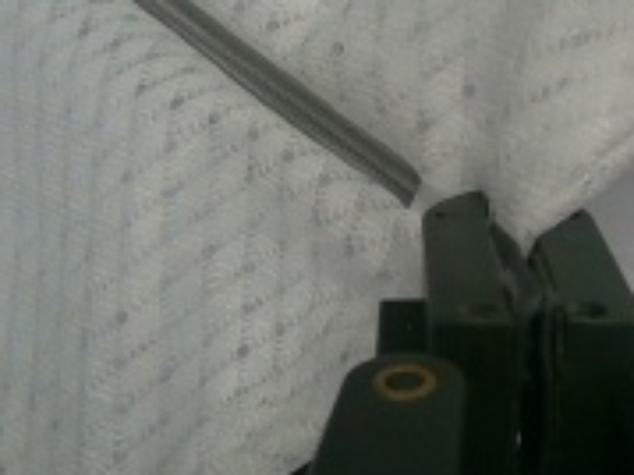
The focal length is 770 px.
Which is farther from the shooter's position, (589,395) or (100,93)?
(100,93)

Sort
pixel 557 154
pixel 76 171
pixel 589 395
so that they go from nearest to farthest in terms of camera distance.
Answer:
pixel 589 395 < pixel 557 154 < pixel 76 171

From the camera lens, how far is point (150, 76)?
5.39 inches

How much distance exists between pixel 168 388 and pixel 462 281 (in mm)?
54

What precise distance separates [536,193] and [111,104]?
0.078 m

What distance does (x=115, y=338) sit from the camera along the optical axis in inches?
4.89

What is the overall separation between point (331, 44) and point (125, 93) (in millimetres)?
37

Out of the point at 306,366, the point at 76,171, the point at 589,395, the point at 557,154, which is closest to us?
the point at 589,395

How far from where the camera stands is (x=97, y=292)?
12.9 cm

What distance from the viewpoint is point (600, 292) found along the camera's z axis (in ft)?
0.252

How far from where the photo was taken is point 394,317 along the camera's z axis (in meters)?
0.085

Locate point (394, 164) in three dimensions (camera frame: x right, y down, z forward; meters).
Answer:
(0.012, -0.011, 0.119)

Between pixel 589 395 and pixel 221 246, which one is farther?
pixel 221 246

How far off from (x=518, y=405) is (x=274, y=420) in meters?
0.045

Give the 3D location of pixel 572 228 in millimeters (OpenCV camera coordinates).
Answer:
(31, -1, 91)

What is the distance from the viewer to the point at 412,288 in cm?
11.1

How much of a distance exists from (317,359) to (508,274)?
3.8cm

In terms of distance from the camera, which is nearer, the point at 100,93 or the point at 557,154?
the point at 557,154

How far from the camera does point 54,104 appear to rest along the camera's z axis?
144 millimetres

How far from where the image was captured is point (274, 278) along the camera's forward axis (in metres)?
0.119

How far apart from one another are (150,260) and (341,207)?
32mm

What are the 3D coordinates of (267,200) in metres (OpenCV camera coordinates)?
(-0.007, -0.006, 0.123)

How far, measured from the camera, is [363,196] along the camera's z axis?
118 millimetres
